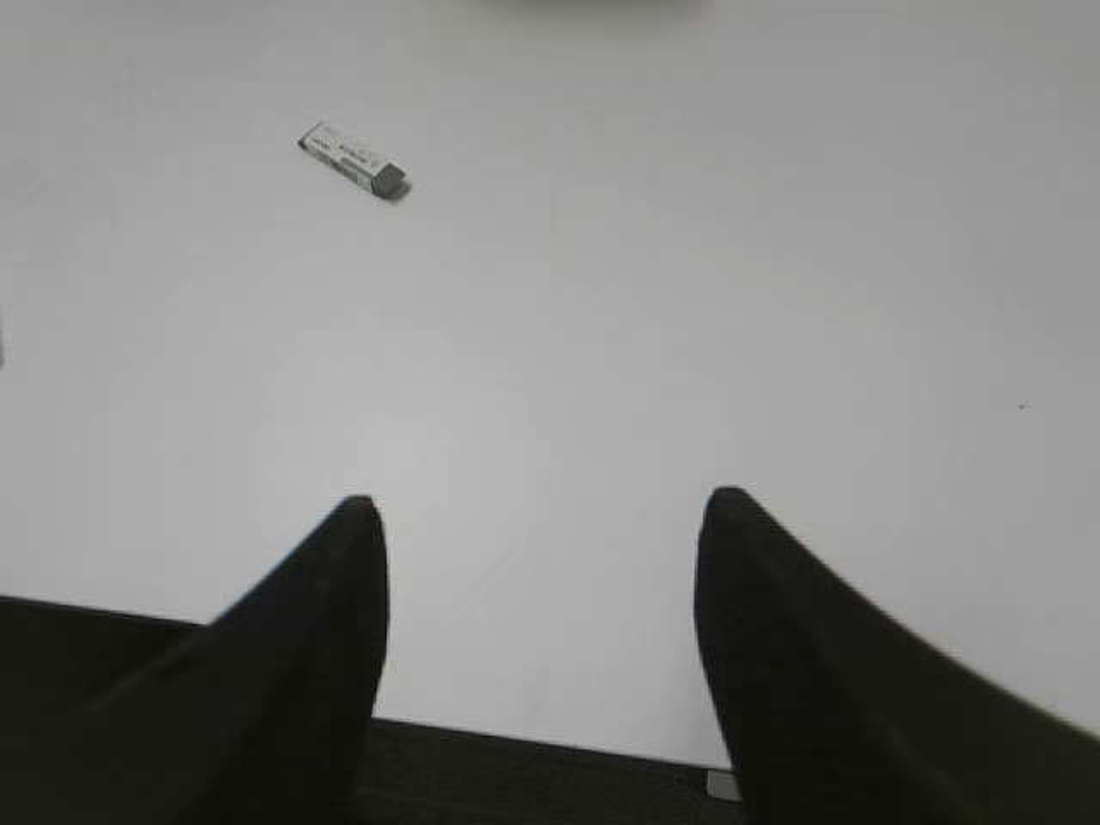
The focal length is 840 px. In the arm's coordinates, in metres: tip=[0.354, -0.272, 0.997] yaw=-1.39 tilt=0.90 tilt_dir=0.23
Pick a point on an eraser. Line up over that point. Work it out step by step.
Eraser: pixel (327, 141)
Going straight down, the gripper lands at: (579, 712)
Gap right in the image ≈ -0.116 m
Gap up in the image ≈ 0.268 m
Image right, in the arm's axes = (cos(yaw), sin(yaw)) = (cos(-1.39), sin(-1.39)) = (0.180, -0.984)
Image up, in the arm's axes = (-sin(yaw), cos(yaw)) = (0.984, 0.180)
Move = gap right * image right + gap up * image up = -0.116 * (0.180, -0.984) + 0.268 * (0.984, 0.180) = (0.243, 0.162) m
Target = tip + move = (0.354, -0.272) + (0.243, 0.162) = (0.597, -0.110) m
Length of the move = sqrt(0.243^2 + 0.162^2) = 0.292 m
Lined up to begin with (within 0.02 m)? 0.292 >= 0.02, so no
